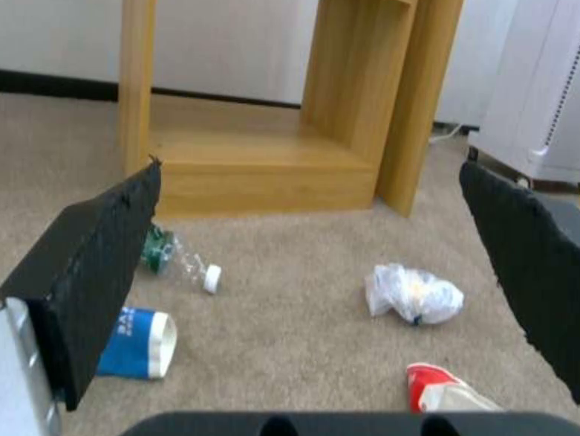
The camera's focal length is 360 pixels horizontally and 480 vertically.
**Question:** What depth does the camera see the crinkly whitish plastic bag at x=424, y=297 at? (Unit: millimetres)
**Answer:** I'd say 594 mm.

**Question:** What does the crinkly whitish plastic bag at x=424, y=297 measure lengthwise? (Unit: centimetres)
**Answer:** around 16.1 cm

